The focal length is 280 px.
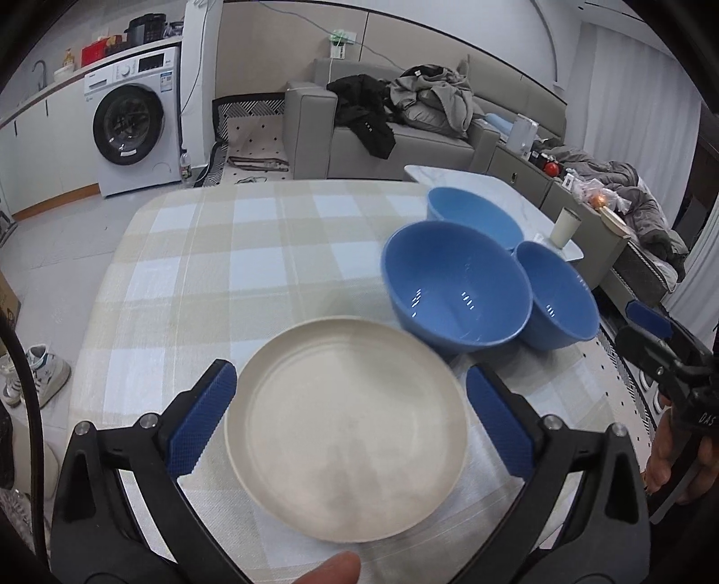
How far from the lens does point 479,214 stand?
1.795 feet

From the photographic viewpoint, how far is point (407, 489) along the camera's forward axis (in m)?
0.214

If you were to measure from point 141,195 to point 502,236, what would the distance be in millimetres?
2321

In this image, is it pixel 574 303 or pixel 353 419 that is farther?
pixel 574 303

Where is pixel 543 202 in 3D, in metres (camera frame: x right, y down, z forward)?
(1.378, -0.608, 1.544)

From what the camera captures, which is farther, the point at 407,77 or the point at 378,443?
the point at 407,77

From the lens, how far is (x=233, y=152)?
2.338 m

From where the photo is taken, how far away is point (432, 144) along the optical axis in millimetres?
2008

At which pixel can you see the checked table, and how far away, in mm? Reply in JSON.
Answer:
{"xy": [233, 270], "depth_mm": 411}

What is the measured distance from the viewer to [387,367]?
0.305m

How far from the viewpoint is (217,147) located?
230.3 centimetres

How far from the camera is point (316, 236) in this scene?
50.5cm

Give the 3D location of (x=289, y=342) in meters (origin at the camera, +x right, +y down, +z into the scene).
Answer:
(-0.069, 0.062, 0.303)

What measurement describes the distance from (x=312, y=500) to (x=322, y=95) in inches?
78.43

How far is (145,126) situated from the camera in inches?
50.06

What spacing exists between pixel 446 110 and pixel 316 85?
121.4 cm

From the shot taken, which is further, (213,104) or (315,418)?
(213,104)

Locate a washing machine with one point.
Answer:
(130,135)

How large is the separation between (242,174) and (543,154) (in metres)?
2.380
